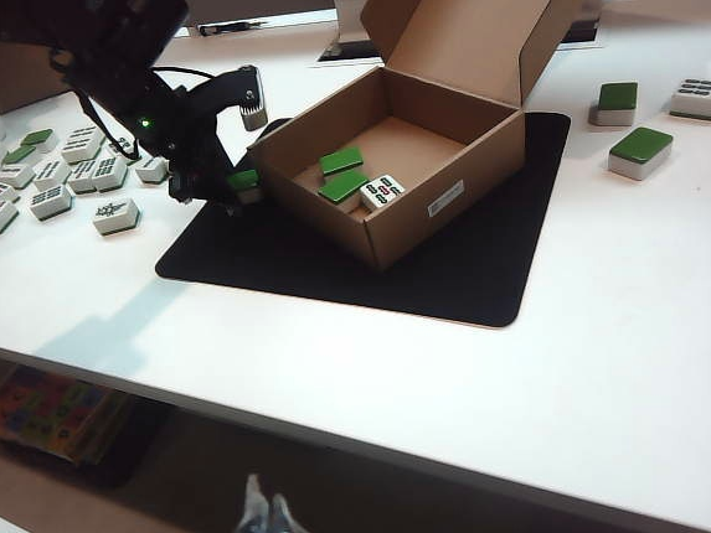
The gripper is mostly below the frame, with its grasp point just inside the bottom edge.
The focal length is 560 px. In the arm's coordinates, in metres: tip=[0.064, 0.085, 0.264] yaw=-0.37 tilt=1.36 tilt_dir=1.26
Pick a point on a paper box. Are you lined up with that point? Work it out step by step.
Paper box: pixel (453, 181)
Where the gripper would land if lowered vertically: below the image
Error right in the image ~ 0.064 m
Error up in the image ~ 0.378 m
Image right, in the arm's axes = (cos(yaw), sin(yaw)) = (cos(-0.37), sin(-0.37)) = (0.932, -0.362)
Image up, in the arm's axes = (-sin(yaw), cos(yaw)) = (0.362, 0.932)
Move = error right * image right + error up * image up = 0.064 * (0.932, -0.362) + 0.378 * (0.362, 0.932) = (0.196, 0.329) m
Goal = tip + move = (0.064, 0.085) + (0.196, 0.329) = (0.260, 0.414) m
Length of the move = sqrt(0.196**2 + 0.329**2) = 0.383 m
Lined up (within 0.02 m)? 0.383 >= 0.02, so no
